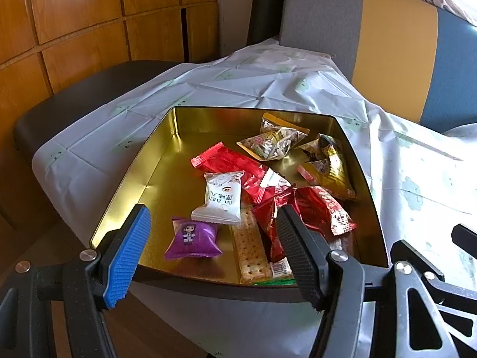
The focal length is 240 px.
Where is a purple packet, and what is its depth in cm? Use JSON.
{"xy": [193, 239], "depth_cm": 21.2}
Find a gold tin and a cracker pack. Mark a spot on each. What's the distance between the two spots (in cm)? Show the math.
Gold tin: pixel (156, 167), depth ≈ 34.4 cm
Cracker pack: pixel (251, 245), depth ≈ 21.4 cm
Offset in the image plane ≈ 13.5 cm
Depth offset = 34.4 − 21.4 = 13.0 cm
Total distance = √(offset in the image plane² + depth offset²) = √(13.5² + 13.0²) = 18.7 cm
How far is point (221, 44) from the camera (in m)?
1.512
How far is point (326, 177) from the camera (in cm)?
25.7
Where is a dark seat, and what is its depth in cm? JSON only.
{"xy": [71, 105], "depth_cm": 56.2}
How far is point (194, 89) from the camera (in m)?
0.558
